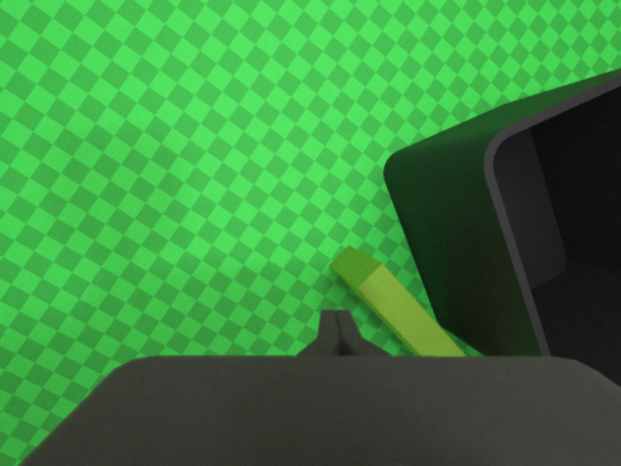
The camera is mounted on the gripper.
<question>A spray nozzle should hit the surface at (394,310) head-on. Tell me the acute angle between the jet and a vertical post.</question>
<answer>0°</answer>
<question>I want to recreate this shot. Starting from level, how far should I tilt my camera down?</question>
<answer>77°</answer>
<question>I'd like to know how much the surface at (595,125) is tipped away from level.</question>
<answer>90°</answer>
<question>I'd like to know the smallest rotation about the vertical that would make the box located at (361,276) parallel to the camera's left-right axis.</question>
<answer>47°</answer>
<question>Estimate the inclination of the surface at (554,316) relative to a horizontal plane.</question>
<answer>90°</answer>
